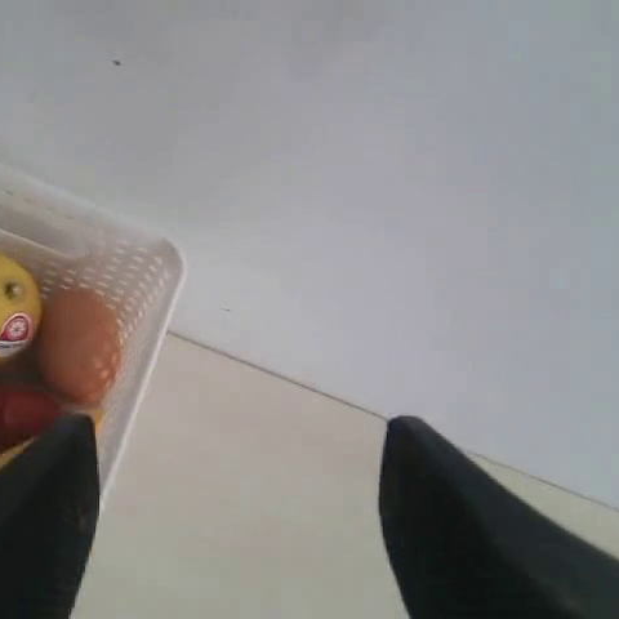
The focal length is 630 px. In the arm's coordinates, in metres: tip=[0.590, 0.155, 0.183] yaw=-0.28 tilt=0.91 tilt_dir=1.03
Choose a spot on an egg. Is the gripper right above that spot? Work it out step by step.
Egg: pixel (80, 341)
Spot straight below the gripper: (81, 567)
Gap right in the picture ≈ -0.018 m
Gap up in the picture ≈ 0.097 m
Picture right, in the arm's axes = (cos(yaw), sin(yaw)) = (cos(-0.28), sin(-0.28)) = (0.961, -0.276)
Picture up, in the arm's axes = (-sin(yaw), cos(yaw)) = (0.276, 0.961)
Move = gap right · picture right + gap up · picture up = -0.018 · (0.961, -0.276) + 0.097 · (0.276, 0.961) = (0.009, 0.098) m
Goal = tip + move = (0.590, 0.155) + (0.009, 0.098) = (0.599, 0.253) m
Distance to move = √(0.009² + 0.098²) = 0.098 m
Lined up (within 0.02 m)? 0.098 ≥ 0.02, so no
